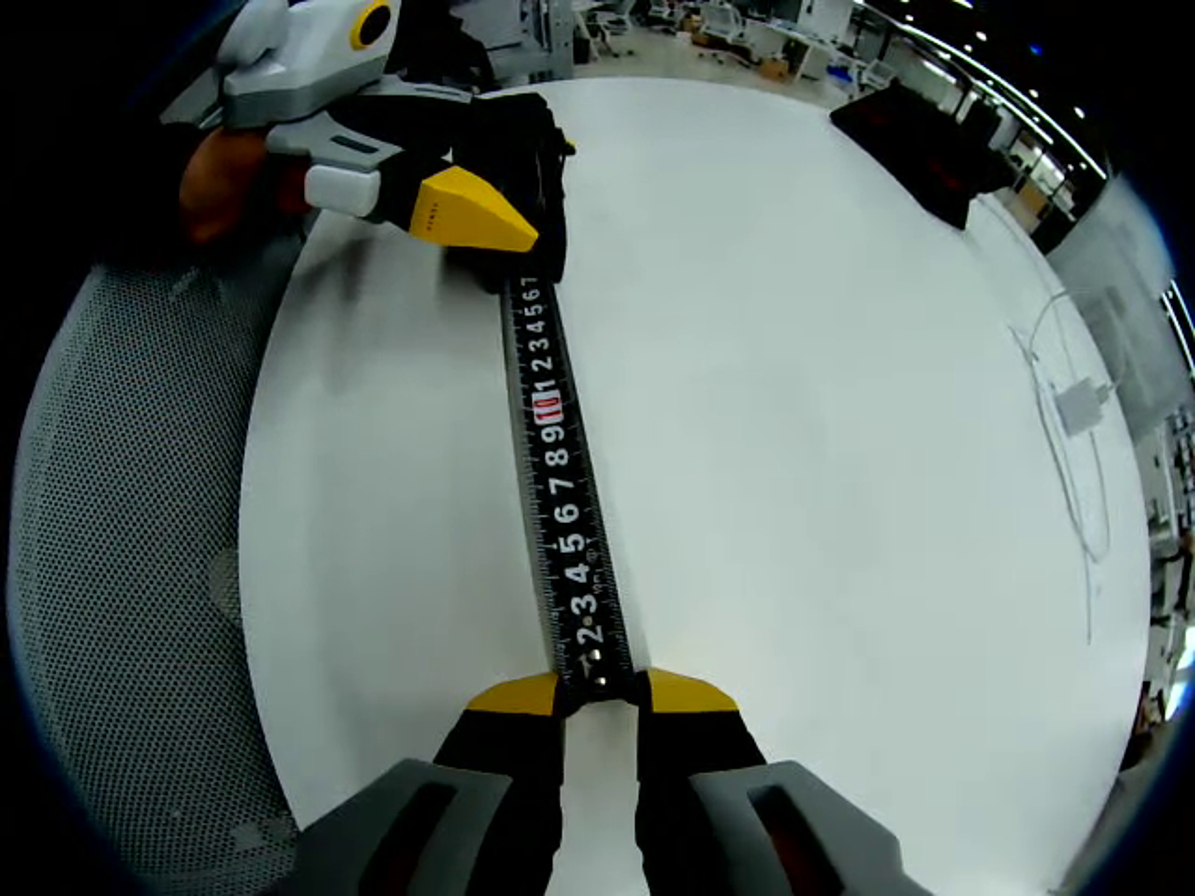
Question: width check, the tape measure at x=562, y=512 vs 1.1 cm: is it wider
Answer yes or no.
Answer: Yes.

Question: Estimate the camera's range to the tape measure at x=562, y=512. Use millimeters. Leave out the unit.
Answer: 121

